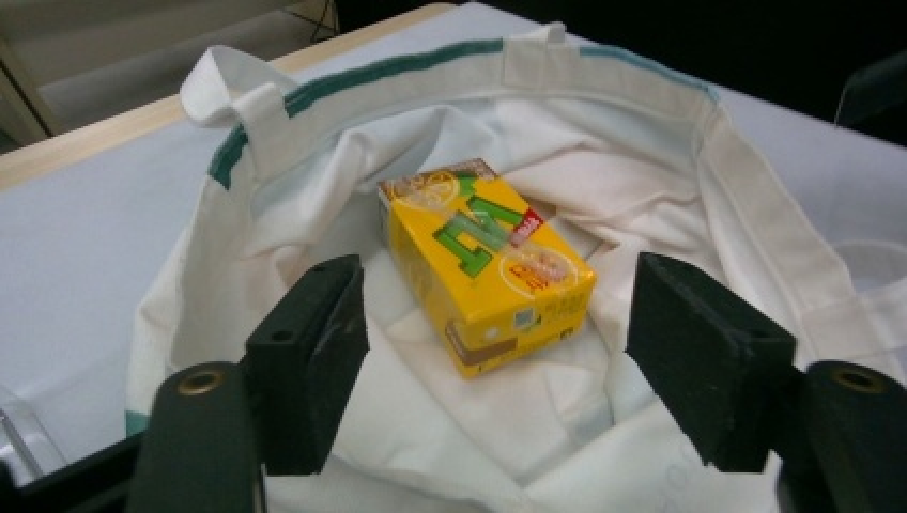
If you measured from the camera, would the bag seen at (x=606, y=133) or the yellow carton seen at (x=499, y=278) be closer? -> the yellow carton
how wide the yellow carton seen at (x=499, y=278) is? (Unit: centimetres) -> 7.0 cm
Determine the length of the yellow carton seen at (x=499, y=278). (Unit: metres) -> 0.108 m
